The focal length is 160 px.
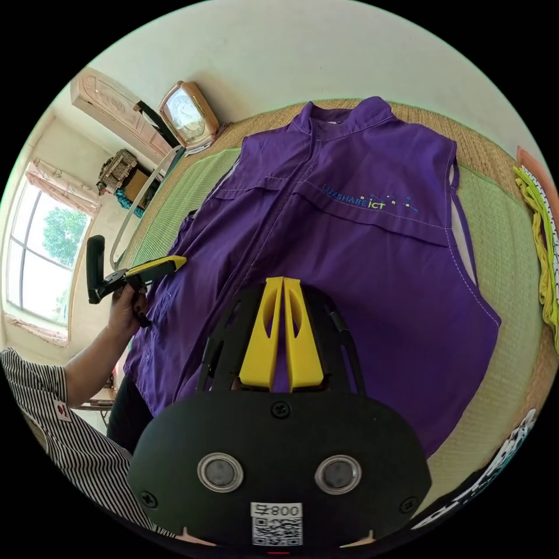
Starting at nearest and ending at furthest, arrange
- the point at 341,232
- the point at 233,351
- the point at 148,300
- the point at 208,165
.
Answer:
the point at 233,351 → the point at 341,232 → the point at 148,300 → the point at 208,165

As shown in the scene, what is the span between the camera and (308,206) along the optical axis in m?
0.185

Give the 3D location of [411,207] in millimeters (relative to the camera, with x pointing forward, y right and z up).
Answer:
(142, 151, 88)

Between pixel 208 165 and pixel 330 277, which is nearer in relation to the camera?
pixel 330 277

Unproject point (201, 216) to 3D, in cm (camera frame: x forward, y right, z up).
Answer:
(29.6, -16.8, 13.6)

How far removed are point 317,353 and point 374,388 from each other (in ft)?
0.364

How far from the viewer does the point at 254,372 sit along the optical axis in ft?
0.199

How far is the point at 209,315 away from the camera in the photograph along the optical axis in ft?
0.645

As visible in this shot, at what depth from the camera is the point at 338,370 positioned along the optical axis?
0.061 metres

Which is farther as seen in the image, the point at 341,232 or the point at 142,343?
the point at 142,343

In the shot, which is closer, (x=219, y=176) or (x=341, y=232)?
(x=341, y=232)

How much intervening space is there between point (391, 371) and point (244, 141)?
1.670 feet

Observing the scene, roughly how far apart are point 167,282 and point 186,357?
17.2cm

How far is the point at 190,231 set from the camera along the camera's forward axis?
0.295m

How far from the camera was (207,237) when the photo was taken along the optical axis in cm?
26.0

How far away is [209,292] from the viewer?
22.2 cm

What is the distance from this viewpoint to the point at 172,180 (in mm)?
579

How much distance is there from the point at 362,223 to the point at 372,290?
0.256 feet

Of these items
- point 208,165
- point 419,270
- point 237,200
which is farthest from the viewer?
point 208,165

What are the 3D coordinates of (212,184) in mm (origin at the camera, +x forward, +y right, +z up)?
(350, -178, 252)

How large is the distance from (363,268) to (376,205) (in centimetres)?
8.4

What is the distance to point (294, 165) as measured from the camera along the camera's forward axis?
0.683ft

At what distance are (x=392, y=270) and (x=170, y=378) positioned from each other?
371mm
